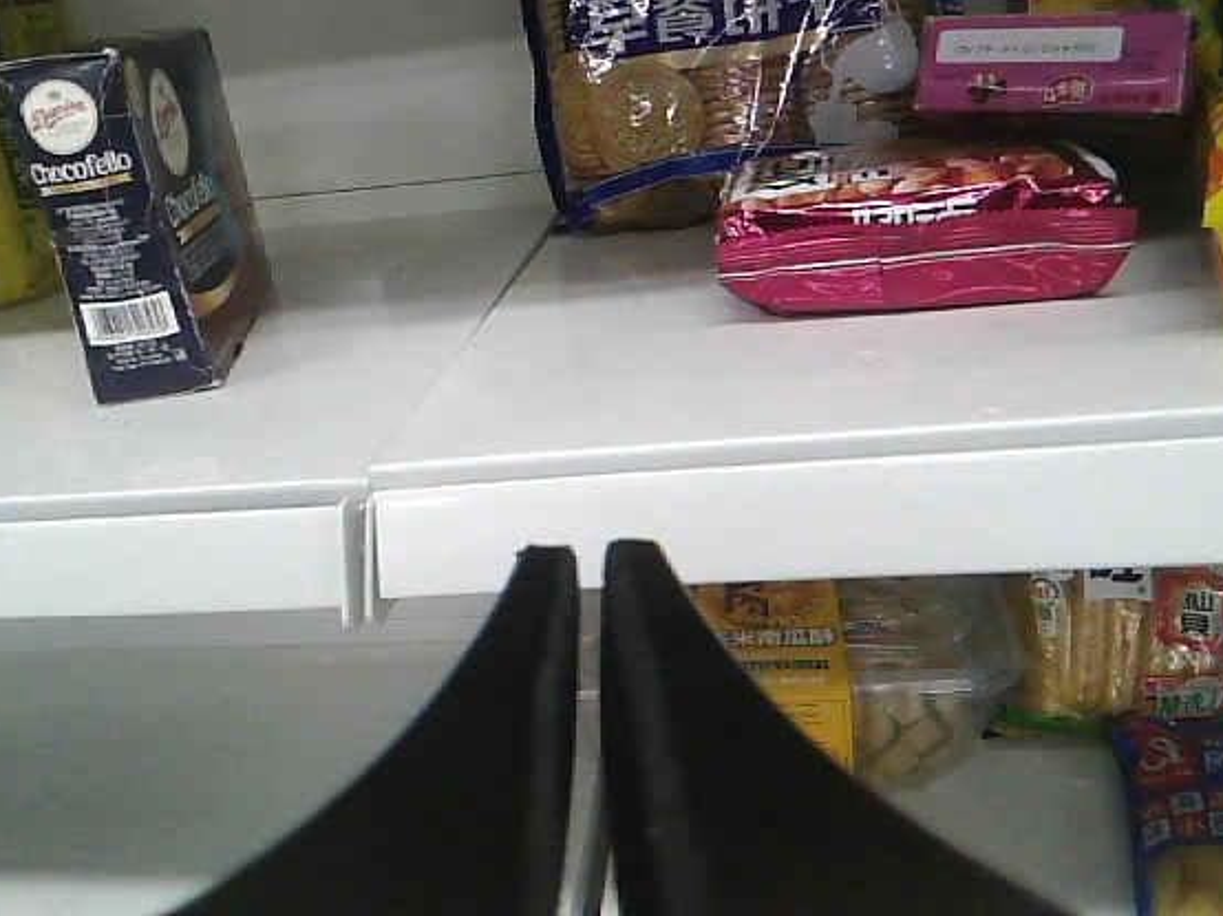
how wide the pink box is?
A: 3 cm B: 5 cm
A
Calculate the distance from the pink snack bag to the cookies.
A: 26 cm B: 46 cm
A
